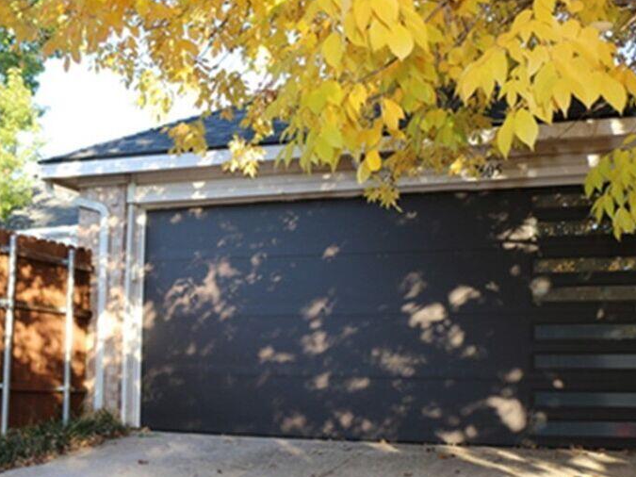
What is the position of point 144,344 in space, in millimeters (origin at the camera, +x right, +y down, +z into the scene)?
(-2000, 1227, 8994)

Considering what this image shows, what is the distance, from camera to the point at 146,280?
9.09m

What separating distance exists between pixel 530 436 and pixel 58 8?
5.60 metres

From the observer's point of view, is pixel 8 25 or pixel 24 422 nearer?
pixel 8 25

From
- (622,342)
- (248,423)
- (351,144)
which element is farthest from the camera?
(248,423)

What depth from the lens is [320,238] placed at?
841 cm

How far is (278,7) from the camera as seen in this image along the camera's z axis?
397cm

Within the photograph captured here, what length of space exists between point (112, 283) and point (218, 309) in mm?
1314

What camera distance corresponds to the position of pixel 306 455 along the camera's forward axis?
729 centimetres

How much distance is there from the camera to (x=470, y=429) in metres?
7.58

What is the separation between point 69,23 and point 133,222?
5.10 m

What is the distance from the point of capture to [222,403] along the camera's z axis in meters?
8.58

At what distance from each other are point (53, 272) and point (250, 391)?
99.1 inches

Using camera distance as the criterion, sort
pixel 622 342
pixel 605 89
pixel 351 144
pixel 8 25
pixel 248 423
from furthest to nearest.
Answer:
1. pixel 248 423
2. pixel 622 342
3. pixel 8 25
4. pixel 351 144
5. pixel 605 89

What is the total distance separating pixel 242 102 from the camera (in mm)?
6126

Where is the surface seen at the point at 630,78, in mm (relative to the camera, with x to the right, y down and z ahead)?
(1121, -573, 2697)

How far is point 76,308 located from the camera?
29.1 feet

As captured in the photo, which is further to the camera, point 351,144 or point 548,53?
point 351,144

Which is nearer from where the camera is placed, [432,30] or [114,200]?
[432,30]

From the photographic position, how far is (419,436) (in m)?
7.76

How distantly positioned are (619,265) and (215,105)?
4102 mm

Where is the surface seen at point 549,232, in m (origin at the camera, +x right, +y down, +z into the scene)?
(2.30, -0.06, 7.51)

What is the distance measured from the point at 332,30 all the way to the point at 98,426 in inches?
262
